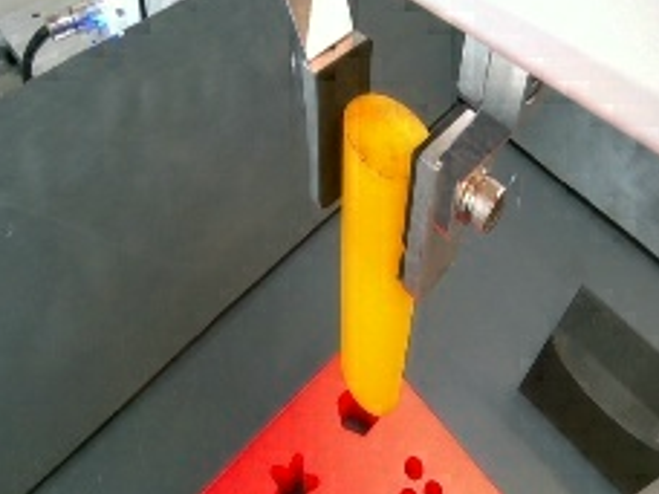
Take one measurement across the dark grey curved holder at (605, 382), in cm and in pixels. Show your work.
Actual size ≈ 11.3 cm
Edge pixels: (568, 437), (654, 351)
Size in pixels = √((654 - 568)² + (437 - 351)²) = 122 px
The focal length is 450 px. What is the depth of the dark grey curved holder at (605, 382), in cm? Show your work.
Distance from the camera = focal length × actual size / size in pixels = 450 × 11.3 / 122 = 41.7 cm
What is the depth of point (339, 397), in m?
0.38
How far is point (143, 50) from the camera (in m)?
0.39
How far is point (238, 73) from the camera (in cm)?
43.7
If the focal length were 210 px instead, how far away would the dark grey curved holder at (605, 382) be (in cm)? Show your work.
Distance from the camera = focal length × actual size / size in pixels = 210 × 11.3 / 122 = 19.5 cm
